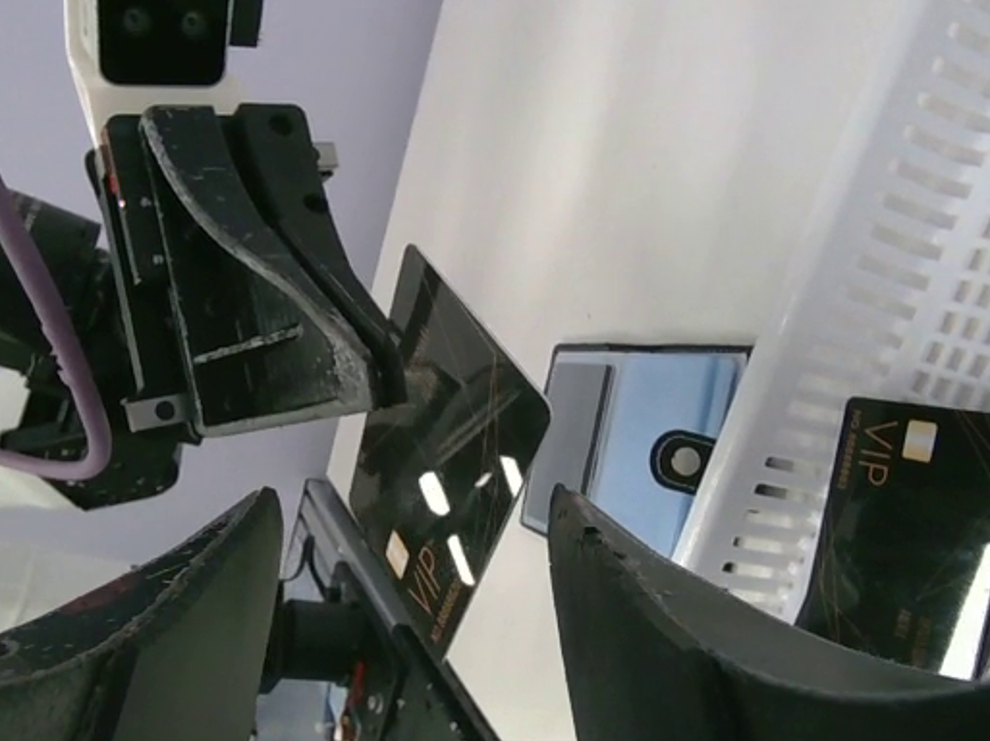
Relative to the gripper, the white ribbed tray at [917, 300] is on the right.
In the pointing direction, the distance still to close between the jaws and the dark tucked card at [925, 477] is 3.8cm.
Measured left/right from the fingertips, the dark tucked card at [925, 477] sits 14.2cm to the right.
Measured along the approach axis, the fingertips are short of the white ribbed tray by 9.4cm.
